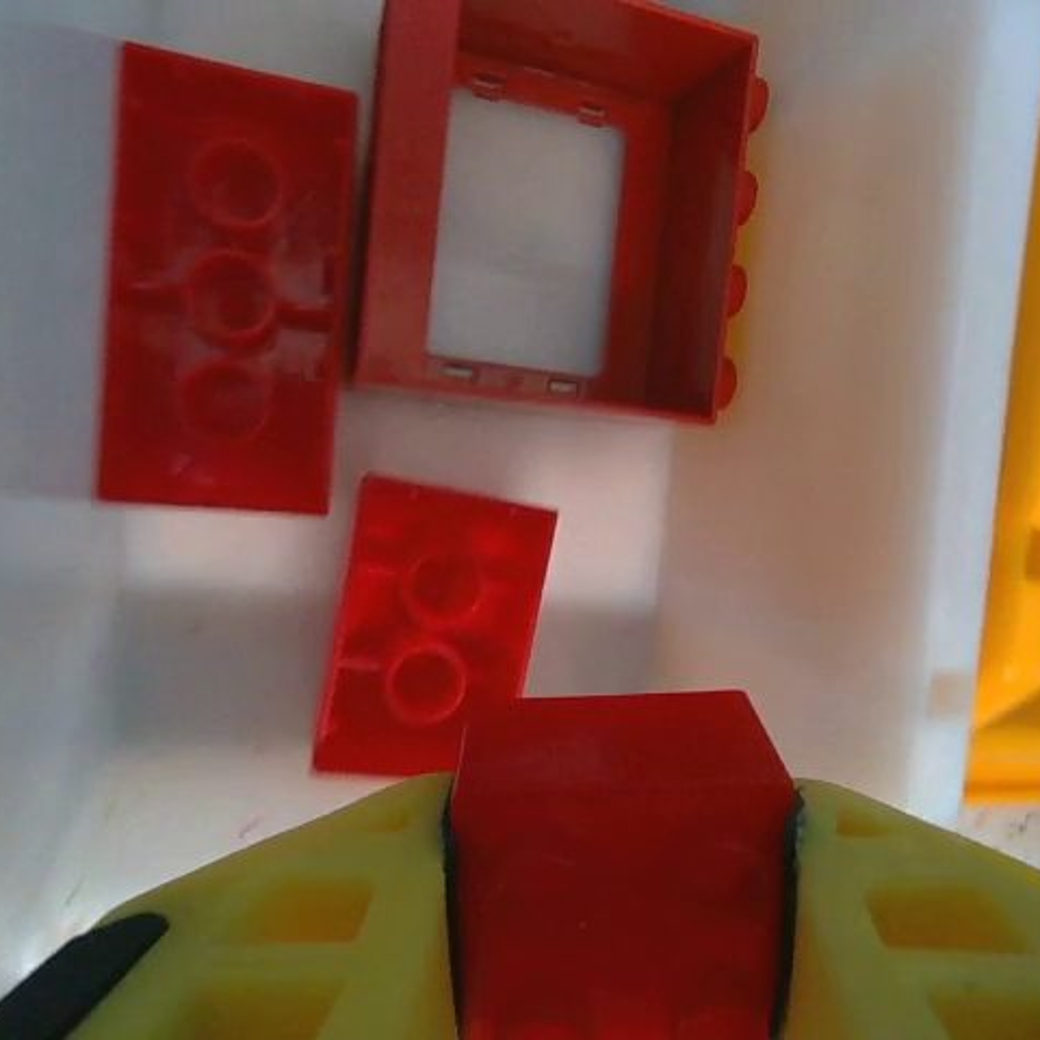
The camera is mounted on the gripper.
<question>After spinning the image a full circle, would the flat brick at pixel column 222, row 282 lie left or right of centre?
[a] left [b] right</question>
<answer>a</answer>
<question>After a horizontal flip of the picture, would the flat brick at pixel column 222, row 282 sit further to the left or right than the smaller brick at pixel column 434, row 629?
[a] right [b] left</question>
<answer>a</answer>
<question>Suppose the image is a map with north at the top. Is the flat brick at pixel column 222, row 282 north of the smaller brick at pixel column 434, row 629?
[a] no [b] yes</question>
<answer>b</answer>
<question>Sorting detections by x descending, would the white bin at pixel column 872, row 434 come after or before an object sitting exactly at the image centre?
[a] before [b] after</question>
<answer>a</answer>
